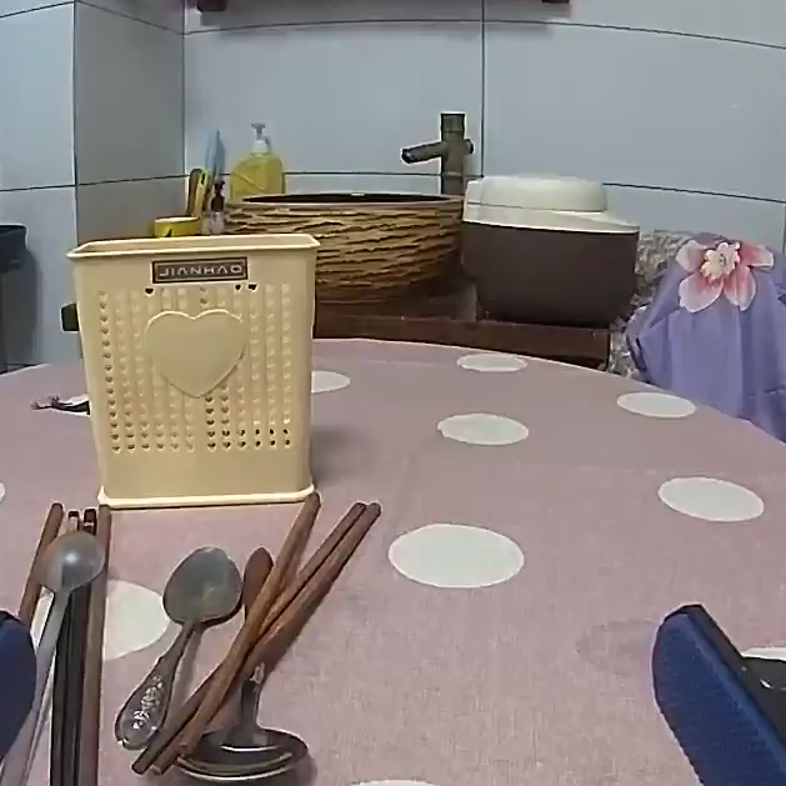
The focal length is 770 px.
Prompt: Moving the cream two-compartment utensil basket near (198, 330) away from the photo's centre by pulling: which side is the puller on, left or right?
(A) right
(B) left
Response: B

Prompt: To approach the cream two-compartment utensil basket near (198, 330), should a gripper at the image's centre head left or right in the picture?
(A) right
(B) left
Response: B

